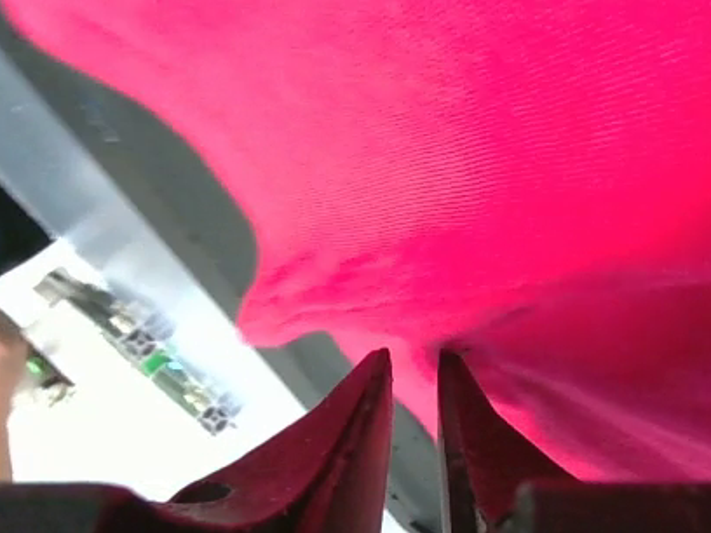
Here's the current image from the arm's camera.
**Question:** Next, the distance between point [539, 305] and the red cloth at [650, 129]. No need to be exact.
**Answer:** Roughly 47 mm.

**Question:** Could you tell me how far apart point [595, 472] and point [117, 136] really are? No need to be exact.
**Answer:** 178 mm or so.

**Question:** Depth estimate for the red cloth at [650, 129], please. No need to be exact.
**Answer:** 92 mm or so.

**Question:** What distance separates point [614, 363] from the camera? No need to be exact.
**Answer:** Roughly 126 mm.

